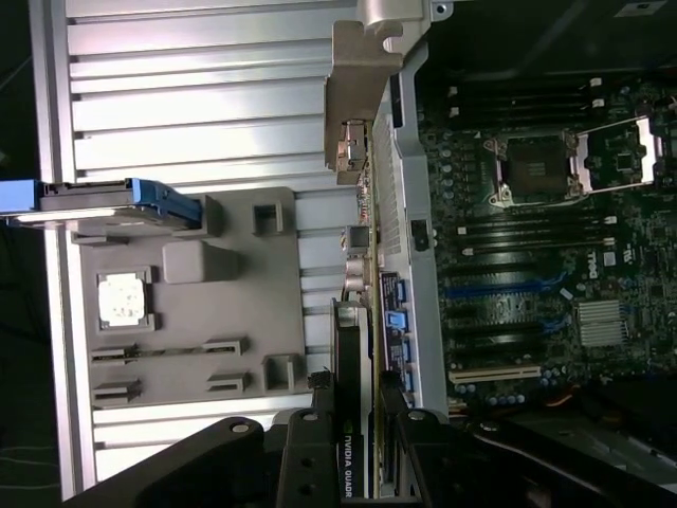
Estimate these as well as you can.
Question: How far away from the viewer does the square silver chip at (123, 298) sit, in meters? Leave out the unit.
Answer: 0.401

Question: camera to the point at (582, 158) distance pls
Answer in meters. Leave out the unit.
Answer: 0.405

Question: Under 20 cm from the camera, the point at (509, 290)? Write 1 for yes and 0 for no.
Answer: 0

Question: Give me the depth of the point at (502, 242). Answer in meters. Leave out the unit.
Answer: 0.411

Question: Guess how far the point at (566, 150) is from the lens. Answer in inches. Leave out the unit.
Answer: 16.2

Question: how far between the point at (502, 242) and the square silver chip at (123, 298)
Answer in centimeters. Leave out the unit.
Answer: 37.5

